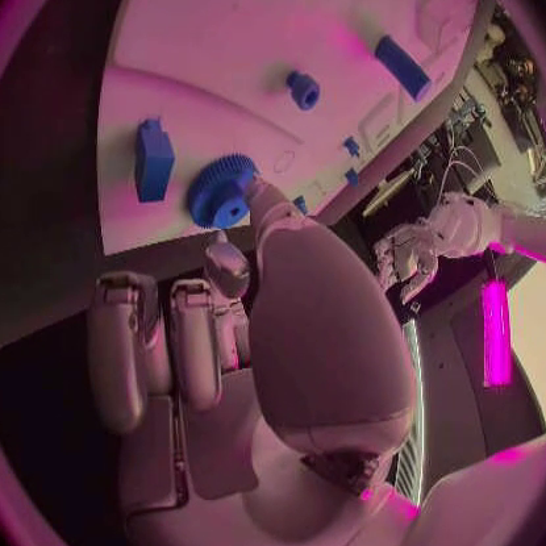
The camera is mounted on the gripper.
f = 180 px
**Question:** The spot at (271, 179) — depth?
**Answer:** 16.6 centimeters

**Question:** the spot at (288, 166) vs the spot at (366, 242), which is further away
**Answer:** the spot at (366, 242)

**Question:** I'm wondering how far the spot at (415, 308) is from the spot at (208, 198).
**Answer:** 291.7 centimeters

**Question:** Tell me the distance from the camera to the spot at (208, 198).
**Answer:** 11.1 centimeters

